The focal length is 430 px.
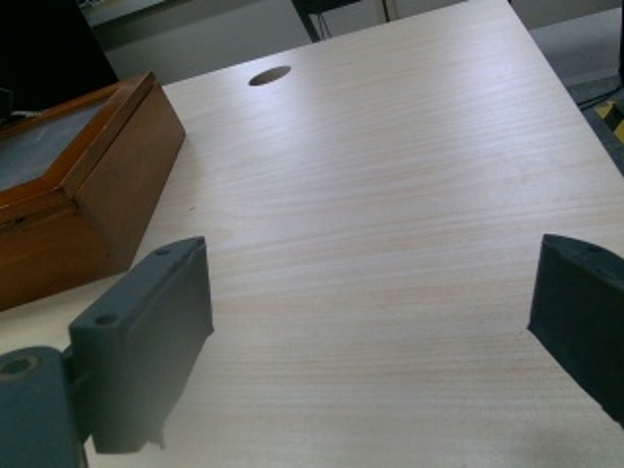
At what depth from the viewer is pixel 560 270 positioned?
8.4 cm

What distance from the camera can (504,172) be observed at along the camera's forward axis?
0.675ft

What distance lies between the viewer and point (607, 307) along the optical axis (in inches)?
2.86

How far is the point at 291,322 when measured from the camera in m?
0.177

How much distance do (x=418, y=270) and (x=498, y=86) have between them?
0.171 meters

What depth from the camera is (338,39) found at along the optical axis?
0.486 m

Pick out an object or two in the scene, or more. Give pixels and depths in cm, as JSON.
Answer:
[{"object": "box", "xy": [38, 213], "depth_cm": 22.4}]

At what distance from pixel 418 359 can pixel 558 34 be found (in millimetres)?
1709

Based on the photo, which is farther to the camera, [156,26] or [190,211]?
[156,26]

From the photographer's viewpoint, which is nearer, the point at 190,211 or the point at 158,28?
the point at 190,211

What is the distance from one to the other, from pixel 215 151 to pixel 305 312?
20.9 cm

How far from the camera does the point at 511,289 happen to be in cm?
15.3

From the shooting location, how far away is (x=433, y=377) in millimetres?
138

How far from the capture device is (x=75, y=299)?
24.5cm

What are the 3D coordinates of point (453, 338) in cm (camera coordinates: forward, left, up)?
(14.6, -5.0, -3.7)

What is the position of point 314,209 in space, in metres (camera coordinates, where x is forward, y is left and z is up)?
(0.234, -0.002, 0.013)

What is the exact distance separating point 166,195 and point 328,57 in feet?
0.787
